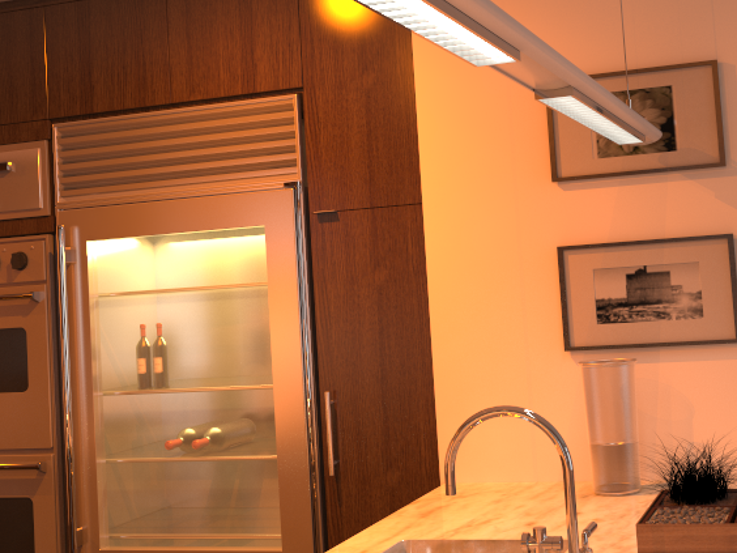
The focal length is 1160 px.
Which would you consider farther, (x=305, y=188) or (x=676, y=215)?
(x=305, y=188)

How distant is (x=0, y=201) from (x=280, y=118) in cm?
108

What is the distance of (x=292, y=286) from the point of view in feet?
12.0

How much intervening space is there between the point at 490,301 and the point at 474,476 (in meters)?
0.51

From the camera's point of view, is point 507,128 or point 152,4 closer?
point 507,128

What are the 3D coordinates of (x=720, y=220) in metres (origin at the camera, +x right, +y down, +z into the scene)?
(0.97, -0.15, 3.14)

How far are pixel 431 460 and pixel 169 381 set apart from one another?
3.04 ft

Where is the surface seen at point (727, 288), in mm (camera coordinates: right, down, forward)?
(984, 34, 3124)

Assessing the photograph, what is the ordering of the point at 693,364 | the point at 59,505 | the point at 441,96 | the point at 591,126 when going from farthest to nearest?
the point at 59,505 → the point at 441,96 → the point at 693,364 → the point at 591,126

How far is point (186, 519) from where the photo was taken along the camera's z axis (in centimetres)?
383

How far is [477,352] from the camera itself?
134 inches

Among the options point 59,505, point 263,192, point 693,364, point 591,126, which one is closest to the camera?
point 591,126

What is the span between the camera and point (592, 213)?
3279 millimetres

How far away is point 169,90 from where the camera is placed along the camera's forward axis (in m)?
3.84

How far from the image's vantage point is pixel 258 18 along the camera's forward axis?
3719 mm

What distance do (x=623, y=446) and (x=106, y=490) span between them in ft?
5.90

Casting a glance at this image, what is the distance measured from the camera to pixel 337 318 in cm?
362

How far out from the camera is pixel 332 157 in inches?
143

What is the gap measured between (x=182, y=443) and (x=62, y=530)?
0.54 meters

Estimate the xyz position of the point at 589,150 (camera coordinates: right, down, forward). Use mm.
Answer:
(633, -358, 3264)

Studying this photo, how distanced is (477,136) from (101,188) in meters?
1.33

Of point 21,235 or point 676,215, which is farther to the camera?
point 21,235

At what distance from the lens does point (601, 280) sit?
10.7ft
